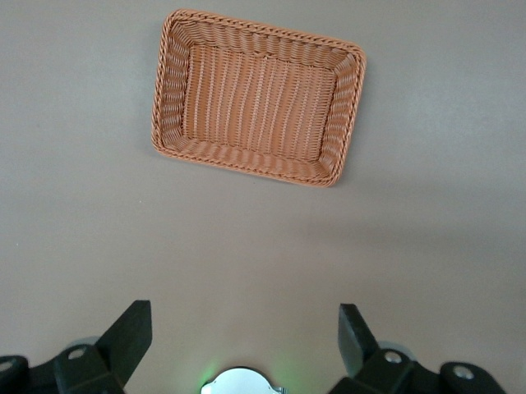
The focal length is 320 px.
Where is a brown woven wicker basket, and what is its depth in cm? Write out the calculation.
Pixel: (256, 98)
Edge pixels: (157, 78), (353, 118)
Size in pixels = √((353 - 157)² + (118 - 78)²) = 200 px
True size ≈ 33.9 cm
Depth = focal length · true size / size in pixels = 320 · 33.9 / 200 = 54.2 cm
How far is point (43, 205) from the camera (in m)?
0.657
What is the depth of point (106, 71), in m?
0.596
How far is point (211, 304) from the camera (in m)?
0.689
